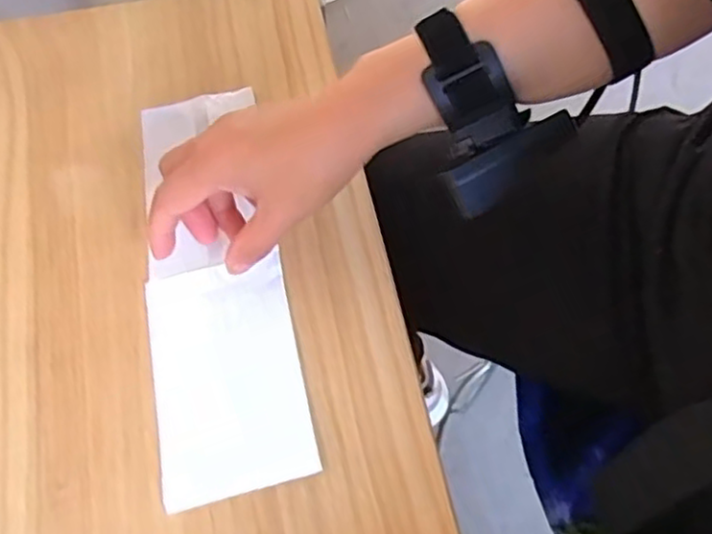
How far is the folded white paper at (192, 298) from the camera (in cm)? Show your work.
Endpoints: (173, 104), (244, 494)
Physical size ~ 23.6 cm
Apparent size = sqrt((244 - 173)**2 + (494 - 104)**2) = 396 px
Focal length ~ 680 px
Distance = focal length * physical size / apparent size = 680 * 23.6 / 396 = 40.5 cm
